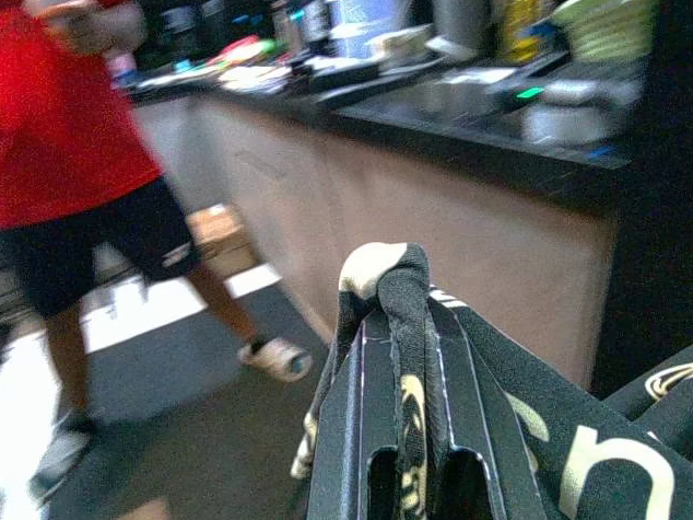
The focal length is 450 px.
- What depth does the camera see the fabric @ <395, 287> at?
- That's 92 mm.
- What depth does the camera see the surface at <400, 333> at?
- That's 84 mm.
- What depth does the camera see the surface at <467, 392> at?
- That's 74 mm.
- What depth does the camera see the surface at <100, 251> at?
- That's 1055 mm.
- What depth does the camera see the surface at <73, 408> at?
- That's 1151 mm.
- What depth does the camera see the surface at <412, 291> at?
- That's 91 mm.
